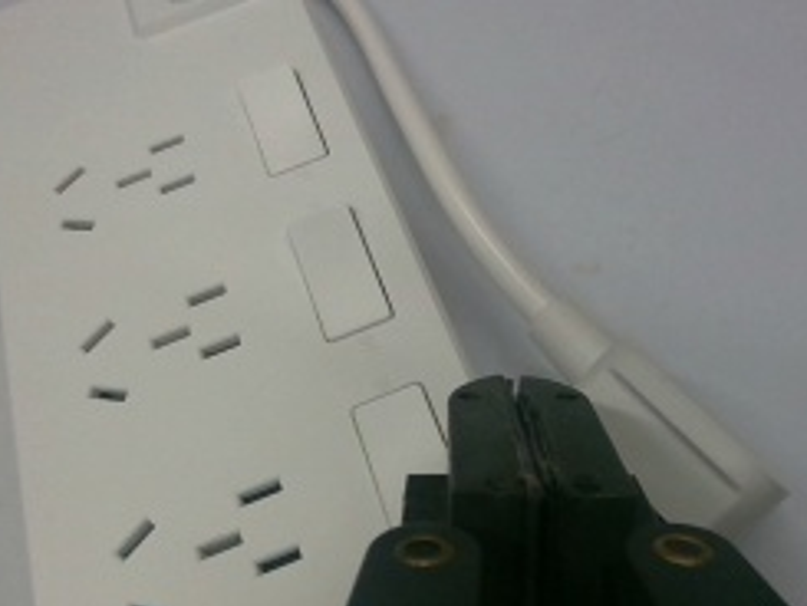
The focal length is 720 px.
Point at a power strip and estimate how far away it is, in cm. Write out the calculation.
Position in the image: (235, 360)
Endpoints: (12, 379), (444, 329)
Size in pixels = √((444 - 12)² + (379 - 329)²) = 435 px
True size ≈ 8.7 cm
Distance from the camera = focal length · true size / size in pixels = 720 · 8.7 / 435 = 14.4 cm
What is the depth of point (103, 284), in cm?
14.8
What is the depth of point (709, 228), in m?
0.163
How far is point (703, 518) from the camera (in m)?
0.110
